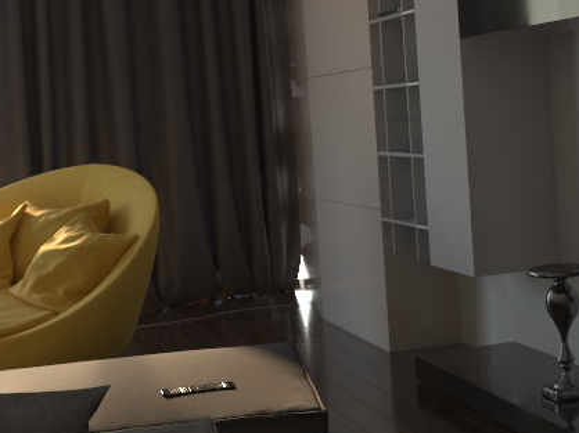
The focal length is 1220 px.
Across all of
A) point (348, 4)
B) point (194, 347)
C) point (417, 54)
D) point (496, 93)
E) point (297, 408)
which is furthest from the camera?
point (194, 347)

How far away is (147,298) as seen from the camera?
7.92 meters

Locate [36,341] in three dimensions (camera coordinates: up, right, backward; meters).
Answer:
(-0.51, -1.03, -5.26)

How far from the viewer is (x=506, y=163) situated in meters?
4.87

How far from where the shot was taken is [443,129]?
5040 mm

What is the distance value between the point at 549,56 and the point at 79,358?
235cm

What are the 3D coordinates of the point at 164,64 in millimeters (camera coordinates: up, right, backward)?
(957, -774, -7735)

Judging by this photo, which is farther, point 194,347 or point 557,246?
point 194,347

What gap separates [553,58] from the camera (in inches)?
190

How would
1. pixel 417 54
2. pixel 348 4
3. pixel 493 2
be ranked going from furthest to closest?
pixel 348 4, pixel 417 54, pixel 493 2

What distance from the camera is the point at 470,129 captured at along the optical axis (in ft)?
15.8

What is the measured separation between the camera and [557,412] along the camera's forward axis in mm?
4181

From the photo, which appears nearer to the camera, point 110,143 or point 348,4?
point 348,4

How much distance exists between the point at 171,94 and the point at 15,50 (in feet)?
3.15

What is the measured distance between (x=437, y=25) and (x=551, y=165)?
75 cm

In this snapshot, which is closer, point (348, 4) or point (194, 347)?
point (348, 4)

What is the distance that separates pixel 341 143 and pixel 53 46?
2.14 m

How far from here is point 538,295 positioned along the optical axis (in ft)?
17.0

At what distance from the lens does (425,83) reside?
519cm

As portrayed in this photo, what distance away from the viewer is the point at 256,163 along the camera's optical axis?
797 cm

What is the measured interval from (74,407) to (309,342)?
422 cm

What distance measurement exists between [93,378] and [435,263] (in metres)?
1.92

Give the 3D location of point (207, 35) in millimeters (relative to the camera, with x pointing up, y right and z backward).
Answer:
(1152, -515, -7789)
